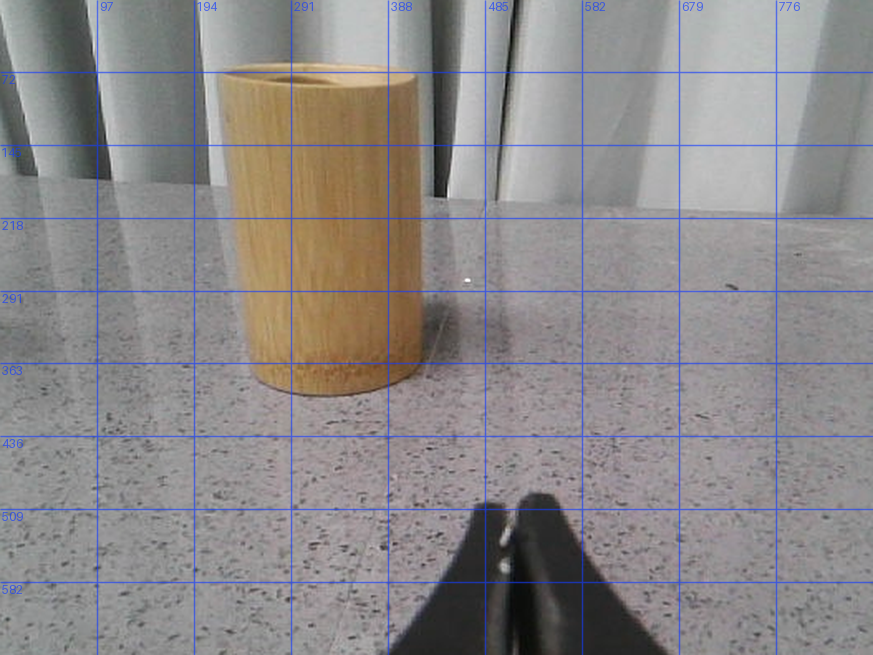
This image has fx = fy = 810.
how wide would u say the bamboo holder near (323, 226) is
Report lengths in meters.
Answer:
0.076 m
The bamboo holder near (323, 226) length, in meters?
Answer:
0.147 m
